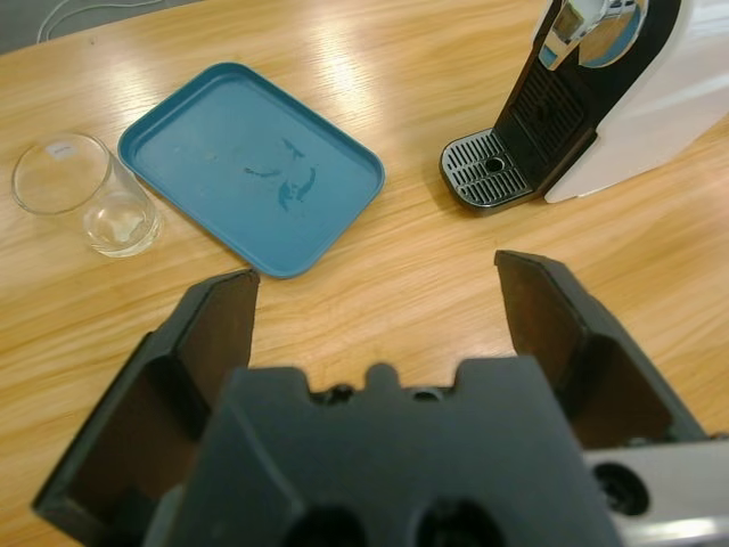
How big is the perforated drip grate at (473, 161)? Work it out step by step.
Physical span ≈ 8.2 cm
Opposite edges: (459, 139), (501, 204)
Span in the image = √((501 − 459)² + (204 − 139)²) = 77 px
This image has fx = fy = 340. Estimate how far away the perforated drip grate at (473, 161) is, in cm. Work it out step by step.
Depth = focal length × physical span / span in the image = 340 × 8.2 / 77 = 36.2 cm
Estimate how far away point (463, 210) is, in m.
0.354
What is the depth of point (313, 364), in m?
0.296
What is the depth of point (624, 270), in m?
0.347
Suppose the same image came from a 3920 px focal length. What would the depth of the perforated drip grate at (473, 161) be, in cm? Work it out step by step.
Depth = focal length × physical span / span in the image = 3920 × 8.2 / 77 = 417.5 cm
